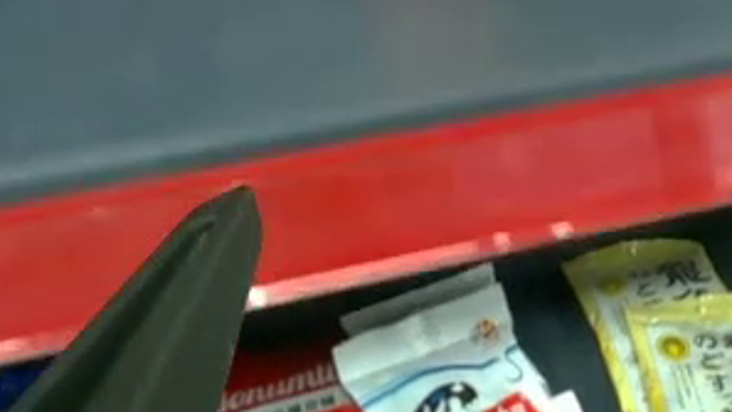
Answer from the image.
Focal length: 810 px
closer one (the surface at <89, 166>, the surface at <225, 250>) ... The surface at <225, 250>.
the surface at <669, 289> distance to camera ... 0.668 m.
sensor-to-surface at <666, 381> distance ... 0.595 m.
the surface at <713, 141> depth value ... 0.236 m.
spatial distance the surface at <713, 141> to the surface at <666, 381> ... 0.412 m.
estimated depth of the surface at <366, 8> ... 0.286 m.
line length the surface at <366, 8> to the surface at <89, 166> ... 0.106 m.
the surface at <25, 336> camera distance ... 0.233 m.
